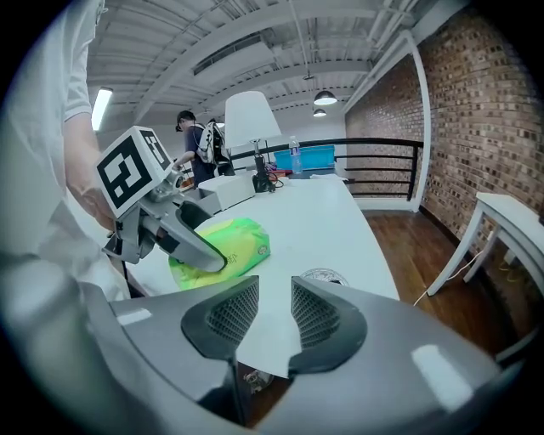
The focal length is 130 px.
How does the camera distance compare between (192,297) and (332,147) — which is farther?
(332,147)

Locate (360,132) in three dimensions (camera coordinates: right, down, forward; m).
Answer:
(2.969, -2.769, 3.402)

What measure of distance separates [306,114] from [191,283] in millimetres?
6528

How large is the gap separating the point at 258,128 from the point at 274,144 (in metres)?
5.679

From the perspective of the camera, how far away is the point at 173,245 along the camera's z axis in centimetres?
12.1

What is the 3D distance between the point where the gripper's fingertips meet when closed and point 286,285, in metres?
0.067

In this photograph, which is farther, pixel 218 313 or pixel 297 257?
pixel 297 257

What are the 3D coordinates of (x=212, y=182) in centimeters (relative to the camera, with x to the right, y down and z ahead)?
(-25.1, -13.7, 50.1)

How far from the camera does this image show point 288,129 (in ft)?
16.415

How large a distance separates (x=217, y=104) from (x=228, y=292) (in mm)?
5047

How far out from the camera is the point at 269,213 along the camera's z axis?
33.9cm

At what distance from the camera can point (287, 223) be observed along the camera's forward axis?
0.281 meters

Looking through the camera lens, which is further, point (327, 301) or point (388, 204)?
point (388, 204)

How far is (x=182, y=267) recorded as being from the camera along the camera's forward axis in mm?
140

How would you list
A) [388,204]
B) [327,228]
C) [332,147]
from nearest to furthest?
[327,228] < [332,147] < [388,204]

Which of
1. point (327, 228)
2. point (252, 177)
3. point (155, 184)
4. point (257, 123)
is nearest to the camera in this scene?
point (155, 184)

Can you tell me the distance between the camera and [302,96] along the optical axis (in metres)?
3.807

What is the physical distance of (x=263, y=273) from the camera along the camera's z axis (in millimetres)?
178

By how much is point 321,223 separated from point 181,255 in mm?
249

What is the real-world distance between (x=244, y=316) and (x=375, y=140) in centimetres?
189.6

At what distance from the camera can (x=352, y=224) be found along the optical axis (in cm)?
23.3

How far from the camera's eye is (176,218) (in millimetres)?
123

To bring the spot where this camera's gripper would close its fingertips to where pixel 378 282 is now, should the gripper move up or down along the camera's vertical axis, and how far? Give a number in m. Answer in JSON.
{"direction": "down", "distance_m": 0.033}

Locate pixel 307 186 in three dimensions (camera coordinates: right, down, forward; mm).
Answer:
(133, -110, 483)

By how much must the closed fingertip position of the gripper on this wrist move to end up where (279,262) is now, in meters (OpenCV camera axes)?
(0.017, 0.021, 0.086)

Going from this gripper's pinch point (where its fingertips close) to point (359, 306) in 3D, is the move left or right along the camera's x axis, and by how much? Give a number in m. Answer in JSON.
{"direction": "right", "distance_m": 0.052}

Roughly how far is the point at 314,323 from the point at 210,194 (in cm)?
46.7
